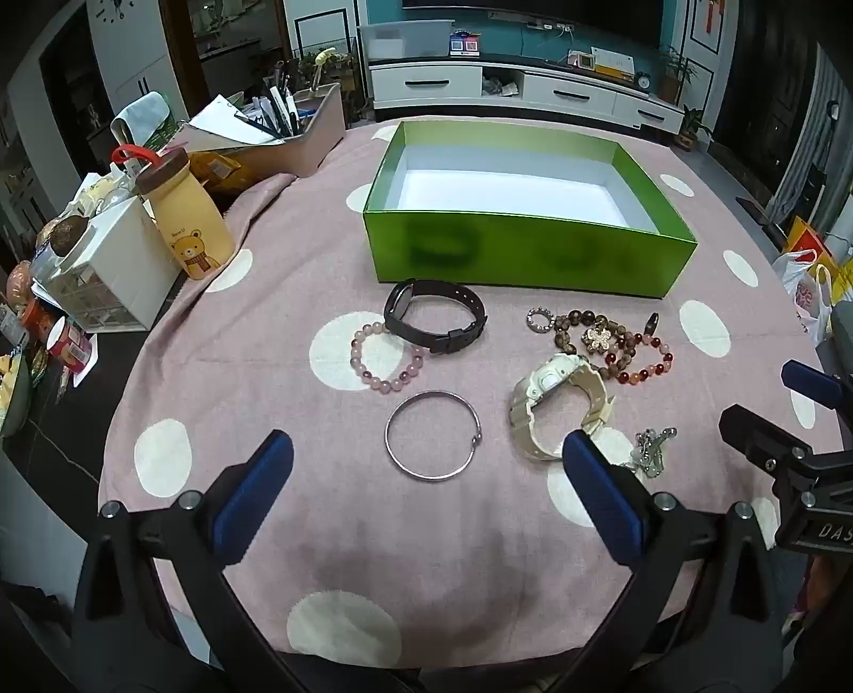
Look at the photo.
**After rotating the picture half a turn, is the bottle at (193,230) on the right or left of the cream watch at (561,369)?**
right

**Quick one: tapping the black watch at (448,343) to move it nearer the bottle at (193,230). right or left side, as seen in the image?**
right

